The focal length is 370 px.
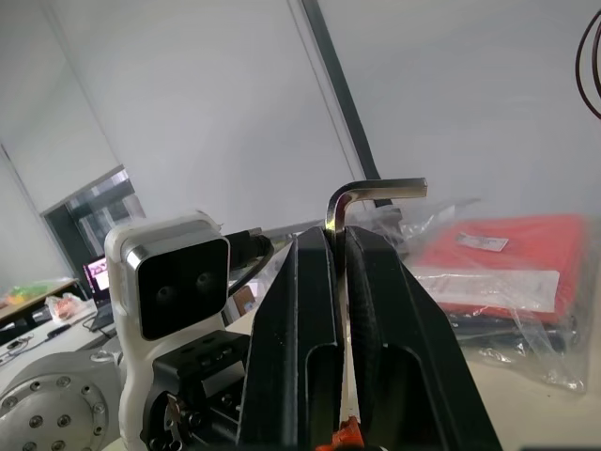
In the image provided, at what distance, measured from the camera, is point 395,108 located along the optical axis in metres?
0.842

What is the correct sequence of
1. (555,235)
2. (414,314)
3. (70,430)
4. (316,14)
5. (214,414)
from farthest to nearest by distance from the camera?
(316,14) > (555,235) > (70,430) > (214,414) > (414,314)

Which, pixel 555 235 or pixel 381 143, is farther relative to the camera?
pixel 381 143

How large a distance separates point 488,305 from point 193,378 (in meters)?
0.309

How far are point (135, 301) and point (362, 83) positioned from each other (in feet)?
2.775

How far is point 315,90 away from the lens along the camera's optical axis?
1.004 metres

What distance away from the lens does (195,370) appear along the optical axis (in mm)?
143

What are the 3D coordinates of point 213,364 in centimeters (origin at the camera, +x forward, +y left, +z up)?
(14.7, 3.3, -5.6)

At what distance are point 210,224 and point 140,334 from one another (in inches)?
2.18

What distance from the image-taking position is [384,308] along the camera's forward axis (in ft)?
0.211

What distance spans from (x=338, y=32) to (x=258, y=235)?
2.701 ft

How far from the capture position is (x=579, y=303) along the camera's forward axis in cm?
35.3

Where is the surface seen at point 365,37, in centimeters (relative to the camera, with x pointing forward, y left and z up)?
(83.5, -15.6, 42.3)

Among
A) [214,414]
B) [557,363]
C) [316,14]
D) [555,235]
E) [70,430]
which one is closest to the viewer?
[214,414]

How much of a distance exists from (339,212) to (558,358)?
0.317 m

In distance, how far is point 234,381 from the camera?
0.494 feet

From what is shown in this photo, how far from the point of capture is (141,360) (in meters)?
0.159

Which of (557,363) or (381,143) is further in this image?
(381,143)

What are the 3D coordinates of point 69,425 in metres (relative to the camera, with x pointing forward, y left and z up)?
(0.188, 0.116, -0.103)

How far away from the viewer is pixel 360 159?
0.978 metres

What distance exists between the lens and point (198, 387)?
142mm

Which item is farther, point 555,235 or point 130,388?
point 555,235
